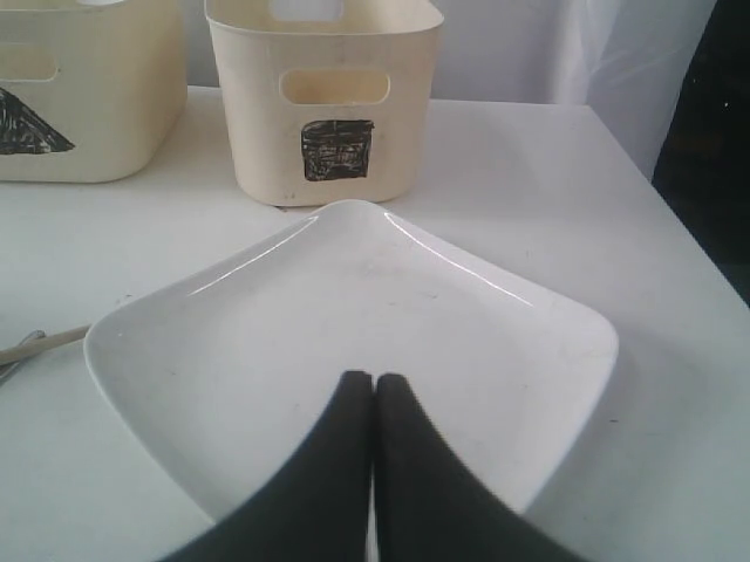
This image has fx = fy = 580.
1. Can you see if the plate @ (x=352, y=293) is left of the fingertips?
yes
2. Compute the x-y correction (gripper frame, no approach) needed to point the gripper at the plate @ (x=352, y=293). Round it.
It's 1 centimeter to the left and 10 centimeters down in the gripper's frame.
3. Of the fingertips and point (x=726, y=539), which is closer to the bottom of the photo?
Point (x=726, y=539) is nearer the bottom of the photo than the fingertips.
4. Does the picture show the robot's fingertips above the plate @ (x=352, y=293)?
No.
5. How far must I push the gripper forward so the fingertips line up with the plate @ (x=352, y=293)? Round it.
That'd be 27 centimeters.
